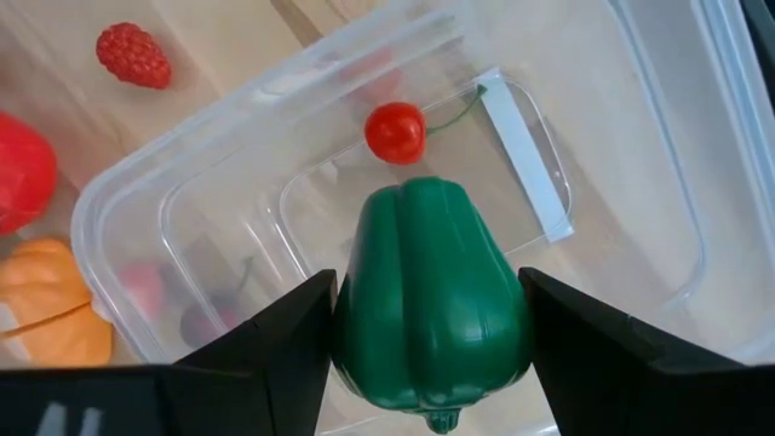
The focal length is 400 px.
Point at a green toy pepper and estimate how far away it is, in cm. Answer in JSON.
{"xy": [431, 308], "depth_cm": 7.9}
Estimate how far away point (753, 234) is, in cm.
18.3
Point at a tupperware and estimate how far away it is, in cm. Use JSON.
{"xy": [630, 182], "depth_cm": 18.1}
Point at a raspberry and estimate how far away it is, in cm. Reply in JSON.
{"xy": [133, 55], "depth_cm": 16.2}
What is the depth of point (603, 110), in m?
0.175
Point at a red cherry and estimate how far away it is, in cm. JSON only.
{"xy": [396, 131], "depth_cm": 15.6}
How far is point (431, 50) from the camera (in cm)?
17.2
